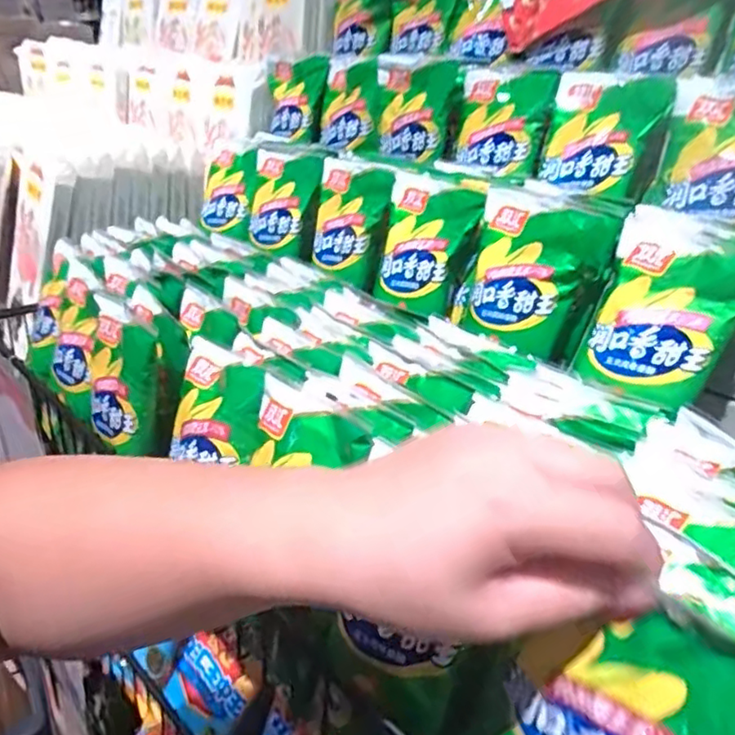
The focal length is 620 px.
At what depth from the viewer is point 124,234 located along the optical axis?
73.9cm

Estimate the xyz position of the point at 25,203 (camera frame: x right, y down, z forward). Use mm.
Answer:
(-448, -214, 810)

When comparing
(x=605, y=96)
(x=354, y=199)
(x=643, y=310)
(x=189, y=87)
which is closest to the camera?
(x=643, y=310)

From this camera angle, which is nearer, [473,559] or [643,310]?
[473,559]

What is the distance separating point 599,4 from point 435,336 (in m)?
0.380

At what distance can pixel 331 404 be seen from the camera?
40.2 centimetres

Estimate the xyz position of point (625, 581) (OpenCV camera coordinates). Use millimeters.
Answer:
(89, 74, 213)

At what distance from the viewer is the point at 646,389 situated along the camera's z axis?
1.525ft

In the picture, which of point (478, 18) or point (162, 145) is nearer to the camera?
point (478, 18)

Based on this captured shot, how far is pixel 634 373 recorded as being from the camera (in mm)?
470

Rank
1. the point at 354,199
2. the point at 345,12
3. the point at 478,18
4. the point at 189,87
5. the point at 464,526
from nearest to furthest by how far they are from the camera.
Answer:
the point at 464,526 → the point at 354,199 → the point at 478,18 → the point at 345,12 → the point at 189,87

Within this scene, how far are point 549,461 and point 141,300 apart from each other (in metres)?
0.440

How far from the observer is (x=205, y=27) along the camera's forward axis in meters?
1.092

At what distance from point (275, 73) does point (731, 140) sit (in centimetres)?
57.4

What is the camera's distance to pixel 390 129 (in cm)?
70.8

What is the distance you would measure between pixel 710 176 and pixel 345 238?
1.119 ft

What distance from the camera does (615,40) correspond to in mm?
625

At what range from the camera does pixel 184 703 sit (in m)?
0.643

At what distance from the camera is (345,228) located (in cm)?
66.2

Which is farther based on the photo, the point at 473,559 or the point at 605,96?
the point at 605,96

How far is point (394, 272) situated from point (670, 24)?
35.0cm

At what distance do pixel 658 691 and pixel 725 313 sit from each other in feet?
0.973

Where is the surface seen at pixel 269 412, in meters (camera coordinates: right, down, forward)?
(-0.068, 0.031, 0.426)
